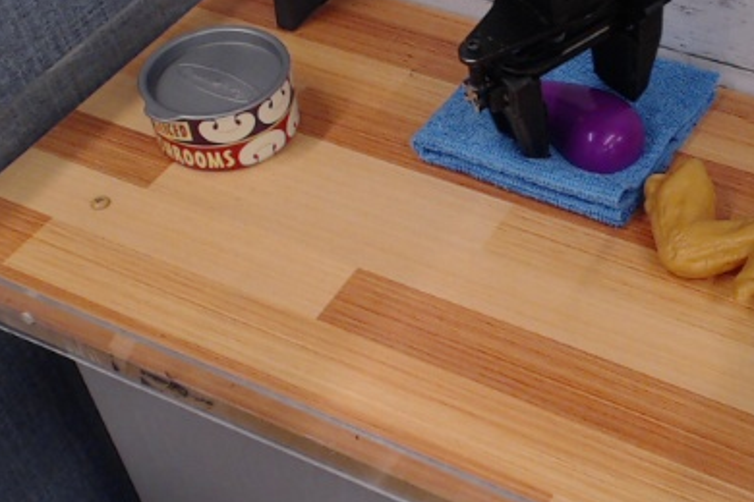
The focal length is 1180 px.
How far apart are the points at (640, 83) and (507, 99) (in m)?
0.077
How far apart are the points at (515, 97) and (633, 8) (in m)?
0.067
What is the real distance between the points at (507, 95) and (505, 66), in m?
0.011
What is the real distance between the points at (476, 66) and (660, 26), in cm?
8.8
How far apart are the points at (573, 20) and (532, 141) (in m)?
0.057
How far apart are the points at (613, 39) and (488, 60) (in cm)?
7.4
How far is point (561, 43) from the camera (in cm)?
47.7
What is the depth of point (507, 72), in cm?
46.3
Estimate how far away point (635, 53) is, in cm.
50.3
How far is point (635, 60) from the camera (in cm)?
50.6
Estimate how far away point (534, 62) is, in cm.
47.4
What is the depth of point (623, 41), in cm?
50.6
